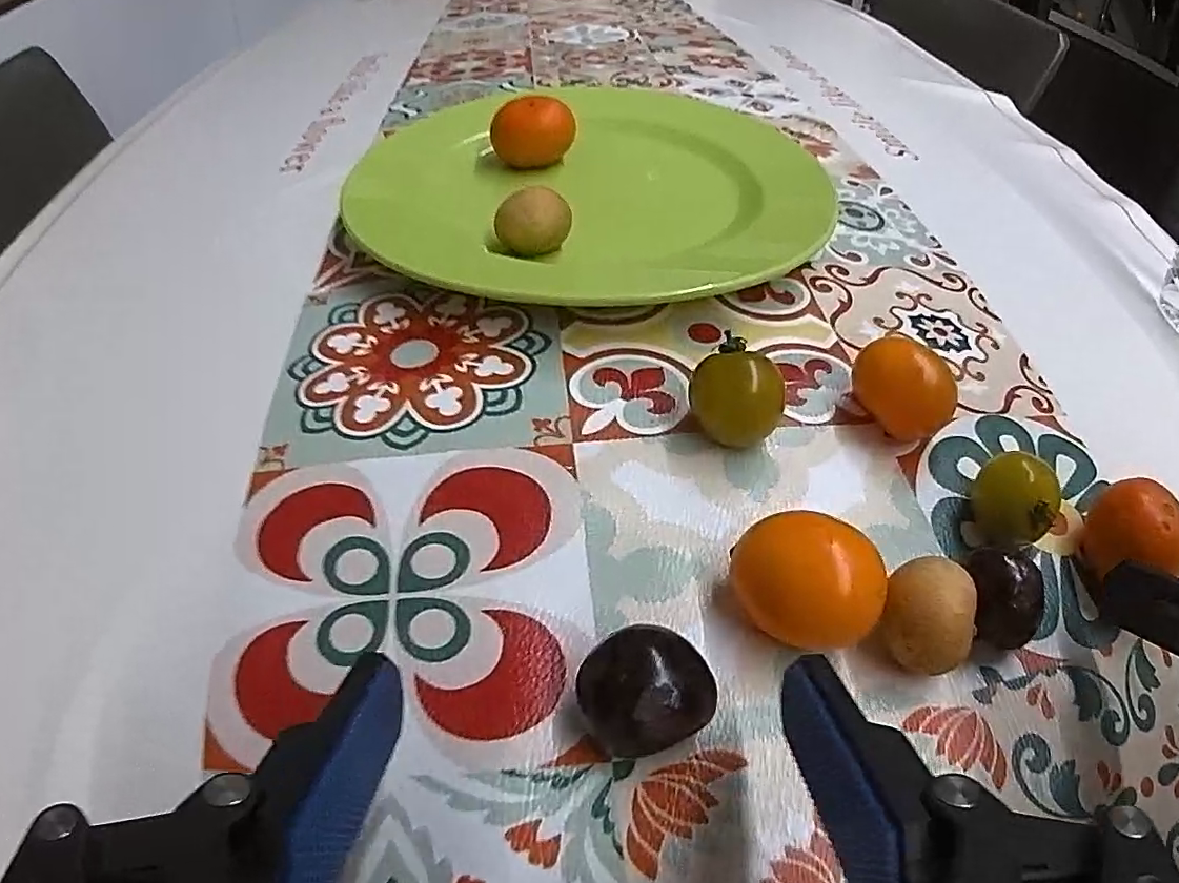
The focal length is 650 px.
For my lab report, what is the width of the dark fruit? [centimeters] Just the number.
2.8
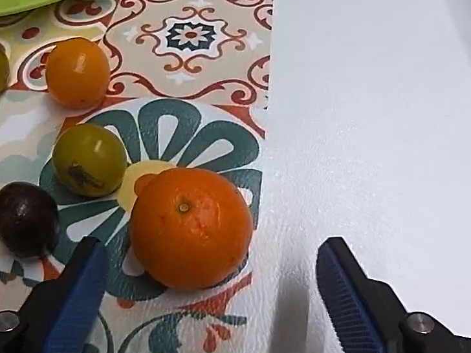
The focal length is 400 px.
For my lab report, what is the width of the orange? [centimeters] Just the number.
3.9
